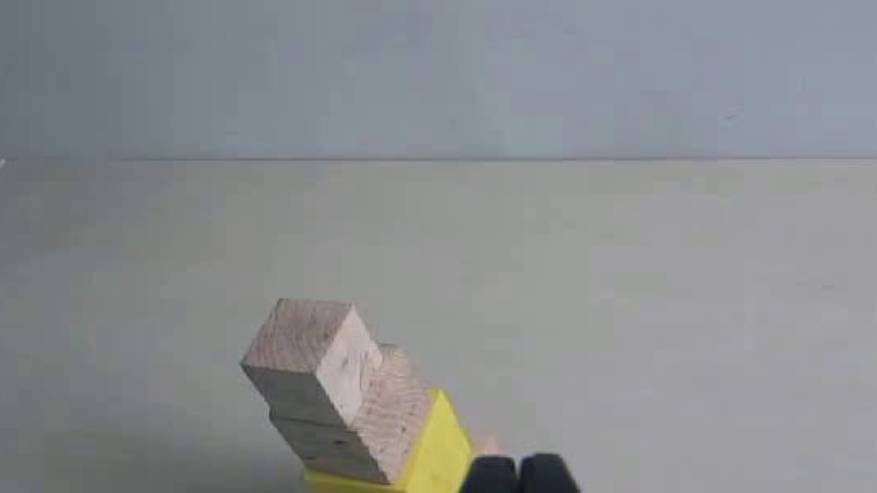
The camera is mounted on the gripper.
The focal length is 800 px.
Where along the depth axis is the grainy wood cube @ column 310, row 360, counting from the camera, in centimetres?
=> Approximately 32.8 centimetres.
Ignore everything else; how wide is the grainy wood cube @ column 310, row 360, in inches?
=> 2.1 inches or so.
